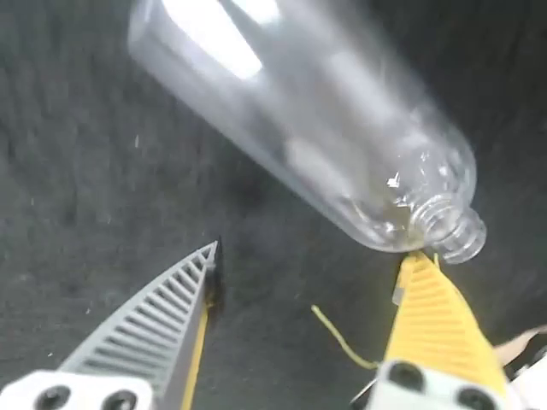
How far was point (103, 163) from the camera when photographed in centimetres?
13.3

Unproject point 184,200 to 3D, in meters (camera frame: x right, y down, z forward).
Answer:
(-0.029, 0.000, 0.140)

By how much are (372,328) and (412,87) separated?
10.3cm

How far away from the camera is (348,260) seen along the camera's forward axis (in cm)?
15.3

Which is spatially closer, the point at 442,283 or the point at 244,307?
the point at 442,283

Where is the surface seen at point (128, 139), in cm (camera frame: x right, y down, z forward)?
(-4.5, -2.0, 12.9)

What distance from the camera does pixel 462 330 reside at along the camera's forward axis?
0.305ft

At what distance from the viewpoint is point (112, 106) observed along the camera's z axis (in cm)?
12.5

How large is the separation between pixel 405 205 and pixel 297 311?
0.067 metres

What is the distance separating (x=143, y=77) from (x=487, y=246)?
0.139 meters

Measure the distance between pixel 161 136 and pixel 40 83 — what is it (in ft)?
0.130

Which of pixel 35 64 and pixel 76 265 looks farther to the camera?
pixel 76 265

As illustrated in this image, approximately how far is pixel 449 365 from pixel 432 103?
3.12 inches

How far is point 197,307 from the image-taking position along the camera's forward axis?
0.343 feet

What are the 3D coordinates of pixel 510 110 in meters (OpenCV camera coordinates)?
(0.081, -0.030, 0.128)

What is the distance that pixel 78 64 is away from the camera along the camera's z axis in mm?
119

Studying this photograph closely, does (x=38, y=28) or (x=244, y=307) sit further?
(x=244, y=307)

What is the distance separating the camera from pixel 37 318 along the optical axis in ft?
0.535

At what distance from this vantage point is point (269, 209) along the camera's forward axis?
0.143 metres

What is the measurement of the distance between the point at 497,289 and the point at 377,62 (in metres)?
0.110

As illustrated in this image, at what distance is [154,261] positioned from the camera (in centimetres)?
15.1
